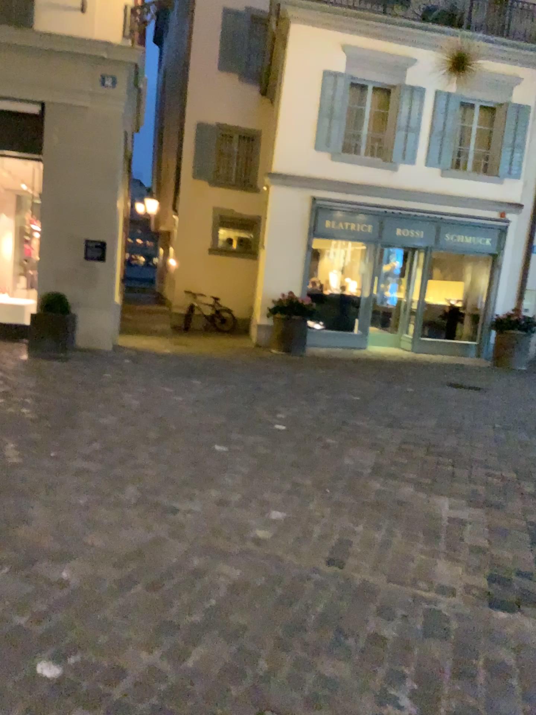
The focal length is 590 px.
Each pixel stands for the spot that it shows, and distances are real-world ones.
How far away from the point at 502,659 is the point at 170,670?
1.18m

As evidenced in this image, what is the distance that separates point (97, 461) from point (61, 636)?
185cm

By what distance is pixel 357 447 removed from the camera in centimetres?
458

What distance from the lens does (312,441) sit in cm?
459

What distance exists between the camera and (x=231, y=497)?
3.39 meters

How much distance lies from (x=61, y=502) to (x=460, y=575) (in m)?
2.00

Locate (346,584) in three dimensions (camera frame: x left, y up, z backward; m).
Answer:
(-0.34, -1.01, -2.55)

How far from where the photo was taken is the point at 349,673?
1956 mm

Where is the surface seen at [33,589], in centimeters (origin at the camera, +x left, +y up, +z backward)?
(88, -91, -224)

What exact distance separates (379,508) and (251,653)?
1.59 m

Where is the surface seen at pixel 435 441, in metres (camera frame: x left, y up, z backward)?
(-1.40, -0.76, -4.93)

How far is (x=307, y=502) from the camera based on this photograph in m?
3.42

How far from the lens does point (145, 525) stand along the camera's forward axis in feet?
9.55

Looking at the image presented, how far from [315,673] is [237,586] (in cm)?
57

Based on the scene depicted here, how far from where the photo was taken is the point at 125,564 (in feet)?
8.20

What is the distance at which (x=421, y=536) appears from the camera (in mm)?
3098

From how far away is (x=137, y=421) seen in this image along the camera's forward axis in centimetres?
469
